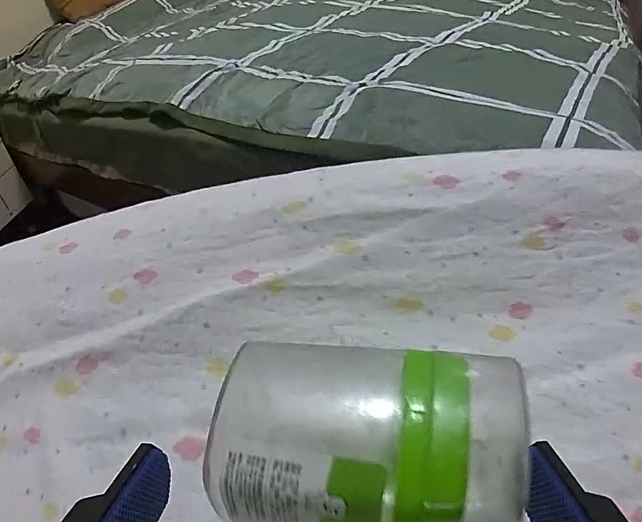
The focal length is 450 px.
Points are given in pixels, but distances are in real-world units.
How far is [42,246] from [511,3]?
1484mm

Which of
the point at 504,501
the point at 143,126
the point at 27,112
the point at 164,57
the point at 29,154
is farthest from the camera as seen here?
the point at 29,154

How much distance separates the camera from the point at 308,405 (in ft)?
0.309

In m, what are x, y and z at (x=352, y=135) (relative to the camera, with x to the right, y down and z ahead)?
(0.045, -0.187, 0.655)

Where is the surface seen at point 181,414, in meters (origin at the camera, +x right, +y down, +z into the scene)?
(-0.049, 0.051, 0.144)

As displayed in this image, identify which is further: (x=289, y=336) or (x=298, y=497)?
(x=289, y=336)

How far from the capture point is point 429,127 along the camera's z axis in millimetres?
613

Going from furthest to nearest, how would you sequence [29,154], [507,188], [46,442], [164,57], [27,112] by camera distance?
[29,154]
[27,112]
[164,57]
[507,188]
[46,442]

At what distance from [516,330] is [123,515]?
14.0 centimetres

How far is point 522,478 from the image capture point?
3.23 inches

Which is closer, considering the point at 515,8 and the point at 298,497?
the point at 298,497

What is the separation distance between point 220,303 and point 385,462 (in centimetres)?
10.1

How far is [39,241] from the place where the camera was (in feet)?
0.647

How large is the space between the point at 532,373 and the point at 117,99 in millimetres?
1021

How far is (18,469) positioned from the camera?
13.2 cm

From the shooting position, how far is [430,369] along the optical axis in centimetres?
9.9

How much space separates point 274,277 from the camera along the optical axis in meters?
0.171

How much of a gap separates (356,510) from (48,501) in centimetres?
11.9

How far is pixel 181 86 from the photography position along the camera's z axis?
2.832ft

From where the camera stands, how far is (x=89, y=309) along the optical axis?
0.560ft

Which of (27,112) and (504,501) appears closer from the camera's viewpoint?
(504,501)

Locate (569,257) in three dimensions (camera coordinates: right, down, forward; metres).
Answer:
(0.101, -0.004, 0.165)

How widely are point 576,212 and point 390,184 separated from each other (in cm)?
8.4
